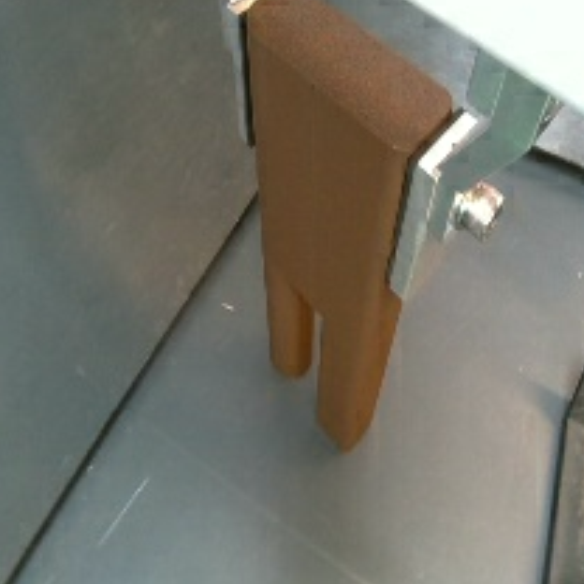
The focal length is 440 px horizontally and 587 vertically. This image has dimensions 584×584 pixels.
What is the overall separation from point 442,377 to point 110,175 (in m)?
0.196

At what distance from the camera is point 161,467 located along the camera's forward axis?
222 millimetres

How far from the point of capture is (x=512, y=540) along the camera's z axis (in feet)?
0.672

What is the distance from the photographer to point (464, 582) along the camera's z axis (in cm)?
19.8

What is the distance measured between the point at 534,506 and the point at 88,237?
0.794ft

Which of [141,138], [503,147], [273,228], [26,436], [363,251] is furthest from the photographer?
[141,138]

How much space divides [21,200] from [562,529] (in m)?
0.275

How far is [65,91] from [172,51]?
6.6cm

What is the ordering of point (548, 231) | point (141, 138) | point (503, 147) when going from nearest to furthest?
point (503, 147), point (141, 138), point (548, 231)

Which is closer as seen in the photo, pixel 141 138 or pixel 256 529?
pixel 256 529

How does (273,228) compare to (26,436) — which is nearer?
(273,228)

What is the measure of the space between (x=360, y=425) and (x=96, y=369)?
0.132 meters

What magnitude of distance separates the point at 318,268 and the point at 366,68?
0.058 meters

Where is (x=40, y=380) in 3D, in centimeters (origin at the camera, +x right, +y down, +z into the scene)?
(-11.6, 3.1, 20.5)

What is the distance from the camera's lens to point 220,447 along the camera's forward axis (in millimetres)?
227

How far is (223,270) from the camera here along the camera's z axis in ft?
0.900

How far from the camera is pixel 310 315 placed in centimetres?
21.1

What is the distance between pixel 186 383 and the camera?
242 mm

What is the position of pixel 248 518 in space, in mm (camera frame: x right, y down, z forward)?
(-21, 81, 212)

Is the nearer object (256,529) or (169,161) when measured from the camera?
(256,529)

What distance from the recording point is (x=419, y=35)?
32.8cm

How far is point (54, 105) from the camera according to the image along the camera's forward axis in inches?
8.45

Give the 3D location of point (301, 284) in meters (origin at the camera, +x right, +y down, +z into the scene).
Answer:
(0.004, -0.002, 0.178)
